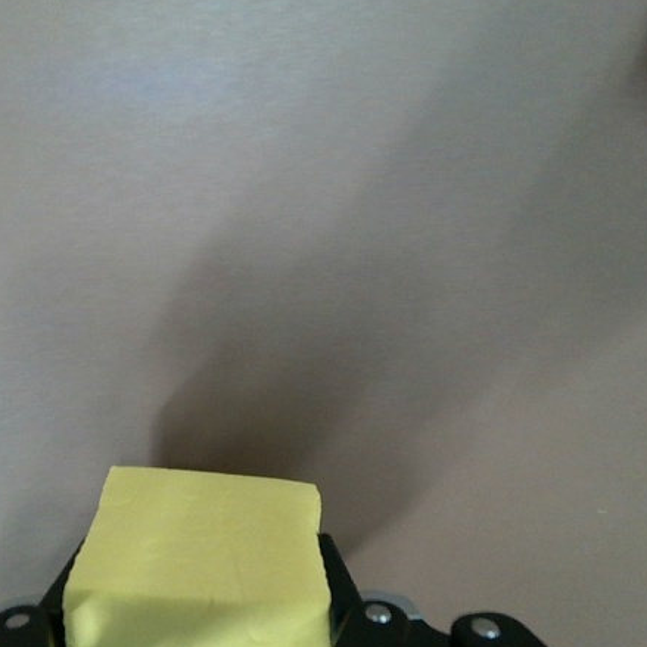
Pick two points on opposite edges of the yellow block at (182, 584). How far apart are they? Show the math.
Real size ~ 5.2 cm
Edge pixels: (67, 584), (326, 584)
Size in pixels = 326 - 67 = 259 px
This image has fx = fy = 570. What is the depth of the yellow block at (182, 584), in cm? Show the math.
Depth = focal length * real size / size in pixels = 570 * 5.2 / 259 = 11.4 cm
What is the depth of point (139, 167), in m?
0.168
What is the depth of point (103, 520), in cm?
13.2
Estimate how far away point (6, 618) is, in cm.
11.2
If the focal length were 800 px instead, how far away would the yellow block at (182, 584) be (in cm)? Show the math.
Depth = focal length * real size / size in pixels = 800 * 5.2 / 259 = 16.1 cm
